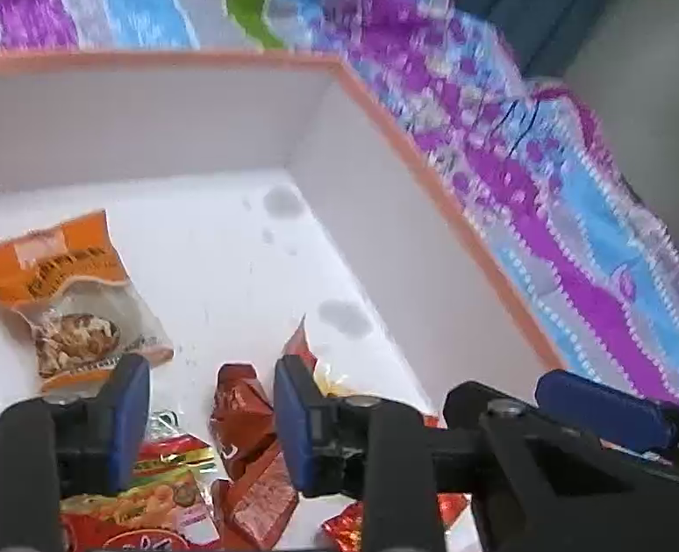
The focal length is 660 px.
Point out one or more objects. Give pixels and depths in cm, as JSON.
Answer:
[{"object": "orange nut packet", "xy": [75, 295], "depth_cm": 33.8}]

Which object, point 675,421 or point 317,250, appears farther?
point 317,250

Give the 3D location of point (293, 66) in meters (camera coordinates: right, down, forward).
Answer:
(-0.031, -0.150, 0.455)

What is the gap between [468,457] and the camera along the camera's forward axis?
0.337 ft

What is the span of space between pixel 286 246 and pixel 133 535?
26.4 cm

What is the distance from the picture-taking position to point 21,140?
0.373m

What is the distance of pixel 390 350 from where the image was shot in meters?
0.481

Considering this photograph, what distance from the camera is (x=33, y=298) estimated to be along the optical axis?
0.337 m

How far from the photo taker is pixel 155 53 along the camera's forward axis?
381 millimetres

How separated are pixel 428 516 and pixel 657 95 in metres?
2.368

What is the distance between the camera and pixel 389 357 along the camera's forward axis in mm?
478

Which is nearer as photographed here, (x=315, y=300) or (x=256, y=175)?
(x=315, y=300)

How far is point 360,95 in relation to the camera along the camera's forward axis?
0.465 m

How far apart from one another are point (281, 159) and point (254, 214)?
6.0 cm

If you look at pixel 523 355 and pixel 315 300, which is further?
pixel 315 300

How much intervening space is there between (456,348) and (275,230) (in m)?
0.168

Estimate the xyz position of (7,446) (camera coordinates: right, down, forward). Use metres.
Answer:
(-0.045, 0.025, 0.081)

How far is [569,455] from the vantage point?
93mm
